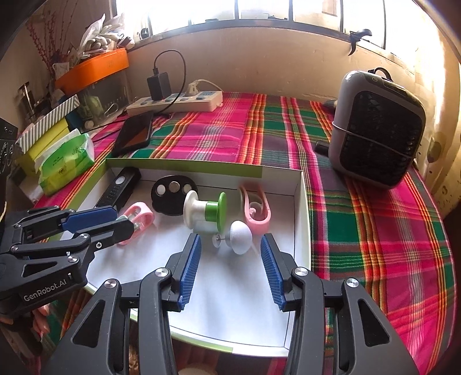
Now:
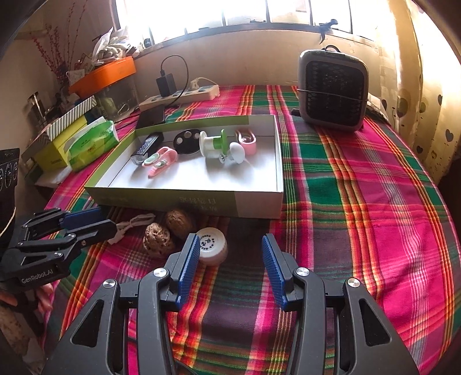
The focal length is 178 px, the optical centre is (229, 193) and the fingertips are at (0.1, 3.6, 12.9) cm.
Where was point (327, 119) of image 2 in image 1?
[364, 173]
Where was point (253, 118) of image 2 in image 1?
[268, 170]
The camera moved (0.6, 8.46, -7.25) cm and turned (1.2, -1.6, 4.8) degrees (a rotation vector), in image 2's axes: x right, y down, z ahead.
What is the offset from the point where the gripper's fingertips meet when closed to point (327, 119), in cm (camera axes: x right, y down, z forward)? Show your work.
In image 1: (364, 173)
Lens distortion: too large to triangulate
Depth by eye ≈ 23.5 cm
Right of the camera ≈ 15.8 cm
Down from the camera ≈ -11.9 cm
Offset = (right, down, depth) − fingertips = (15.8, -11.9, 23.5) − (0.1, 3.6, 12.9) = (15.7, -15.5, 10.6) cm
Would closing now pinch that exact spot? no
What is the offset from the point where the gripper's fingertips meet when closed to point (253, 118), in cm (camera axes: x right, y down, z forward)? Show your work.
In image 1: (268, 170)
Lens distortion: too large to triangulate
Depth by eye ≈ 22.8 cm
Right of the camera ≈ 3.3 cm
Down from the camera ≈ -10.4 cm
Offset = (right, down, depth) − fingertips = (3.3, -10.4, 22.8) − (0.1, 3.6, 12.9) = (3.2, -14.0, 9.9) cm
Would closing now pinch that exact spot? no
